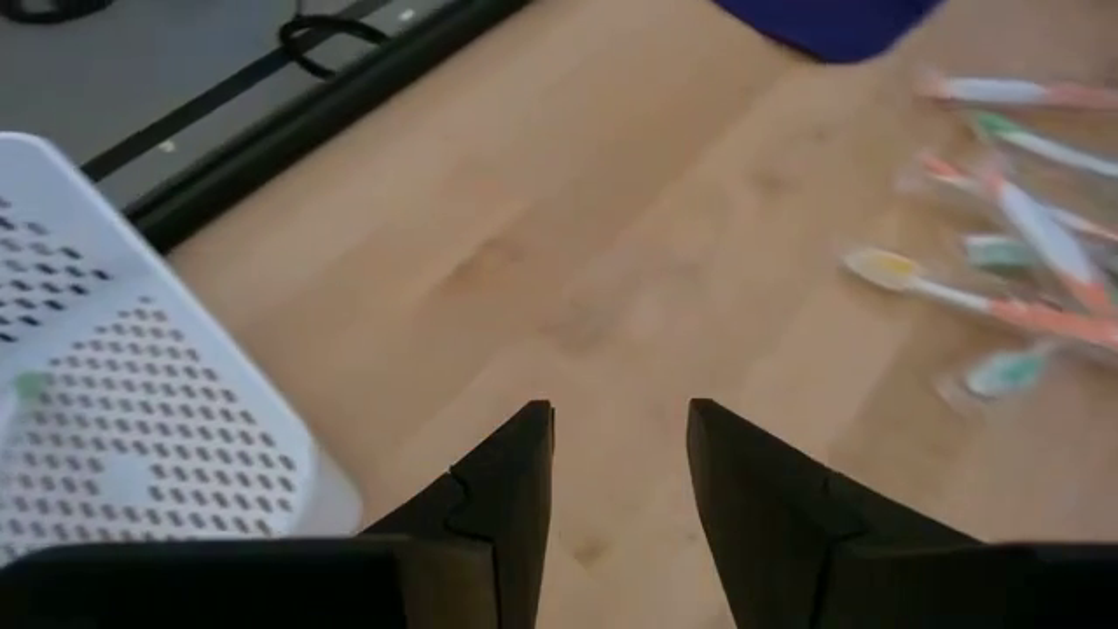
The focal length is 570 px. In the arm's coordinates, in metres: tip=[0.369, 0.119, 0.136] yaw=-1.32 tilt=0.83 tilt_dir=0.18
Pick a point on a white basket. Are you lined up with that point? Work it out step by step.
White basket: at (161, 451)
Where the gripper would land, going straight down: (566, 523)
Offset right in the picture ≈ -0.173 m
Offset up in the picture ≈ 0.028 m
Picture right, in the arm's axes = (cos(yaw), sin(yaw)) = (cos(-1.32), sin(-1.32)) = (0.248, -0.969)
Picture up, in the arm's axes = (-sin(yaw), cos(yaw)) = (0.969, 0.248)
Move = offset right × picture right + offset up × picture up = -0.173 × (0.248, -0.969) + 0.028 × (0.969, 0.248) = (-0.016, 0.175) m
Target = tip + move = (0.369, 0.119) + (-0.016, 0.175) = (0.353, 0.294) m
Length of the move = √((-0.016)² + 0.175²) = 0.176 m
Lined up (within 0.02 m)? 0.176 ≥ 0.02, so no
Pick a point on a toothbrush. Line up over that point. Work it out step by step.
Toothbrush: at (996, 128)
Where the gripper would land, going straight down: (566, 523)
Offset right in the picture ≈ 0.252 m
Offset up in the picture ≈ 0.217 m
Picture right, in the arm's axes = (cos(yaw), sin(yaw)) = (cos(-1.32), sin(-1.32)) = (0.248, -0.969)
Picture up, in the arm's axes = (-sin(yaw), cos(yaw)) = (0.969, 0.248)
Move = offset right × picture right + offset up × picture up = 0.252 × (0.248, -0.969) + 0.217 × (0.969, 0.248) = (0.273, -0.190) m
Target = tip + move = (0.369, 0.119) + (0.273, -0.190) = (0.642, -0.071) m
Length of the move = √(0.273² + (-0.190)²) = 0.333 m
Lined up to begin with (within 0.02 m)? 0.333 ≥ 0.02, so no
